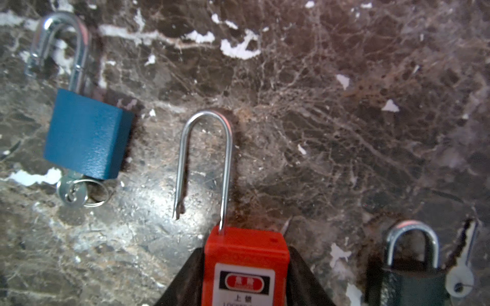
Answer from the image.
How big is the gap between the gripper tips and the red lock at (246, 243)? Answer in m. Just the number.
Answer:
0.020
